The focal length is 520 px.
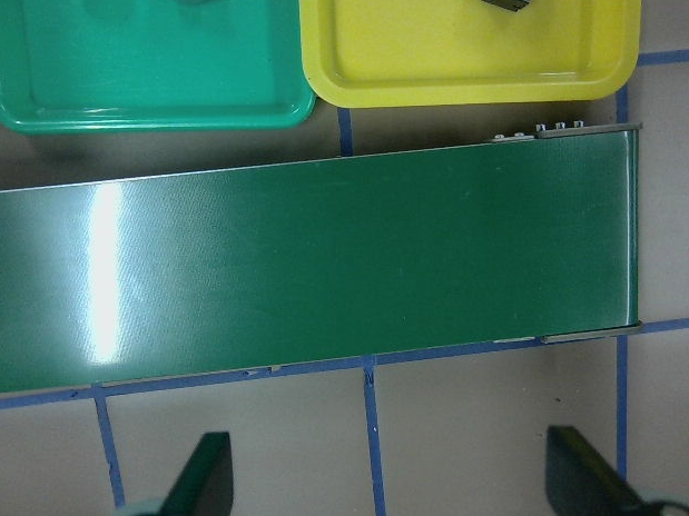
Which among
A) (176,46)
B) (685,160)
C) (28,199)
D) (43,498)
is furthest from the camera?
(43,498)

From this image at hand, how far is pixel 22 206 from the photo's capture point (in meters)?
0.368

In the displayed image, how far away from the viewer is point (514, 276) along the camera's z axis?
0.388 meters

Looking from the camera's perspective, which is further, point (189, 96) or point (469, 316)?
point (189, 96)

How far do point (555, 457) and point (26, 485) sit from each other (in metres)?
0.516

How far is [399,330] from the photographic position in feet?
1.290

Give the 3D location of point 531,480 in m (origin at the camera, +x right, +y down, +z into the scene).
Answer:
(0.180, 0.215, 0.498)

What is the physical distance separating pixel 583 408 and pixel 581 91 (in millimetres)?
287

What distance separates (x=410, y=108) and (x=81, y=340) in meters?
0.315

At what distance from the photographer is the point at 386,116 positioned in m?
0.431

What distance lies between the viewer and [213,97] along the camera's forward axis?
0.421 metres

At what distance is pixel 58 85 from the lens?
0.415m

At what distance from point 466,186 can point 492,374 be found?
0.635ft

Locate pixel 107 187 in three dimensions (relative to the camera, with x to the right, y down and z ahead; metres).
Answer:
(-0.168, -0.050, 0.368)

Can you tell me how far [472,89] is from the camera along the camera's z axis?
400 mm

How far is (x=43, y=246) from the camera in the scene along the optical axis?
37.4 centimetres

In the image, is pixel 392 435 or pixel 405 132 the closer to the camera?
pixel 405 132

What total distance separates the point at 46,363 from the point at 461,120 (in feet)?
1.239

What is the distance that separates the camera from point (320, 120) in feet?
1.409

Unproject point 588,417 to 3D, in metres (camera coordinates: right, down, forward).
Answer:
(0.230, 0.151, 0.487)

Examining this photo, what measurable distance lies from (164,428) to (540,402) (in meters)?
0.348

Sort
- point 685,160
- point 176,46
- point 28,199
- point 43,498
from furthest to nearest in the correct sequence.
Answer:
point 43,498 > point 685,160 > point 176,46 > point 28,199

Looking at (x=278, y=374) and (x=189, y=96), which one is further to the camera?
(x=278, y=374)
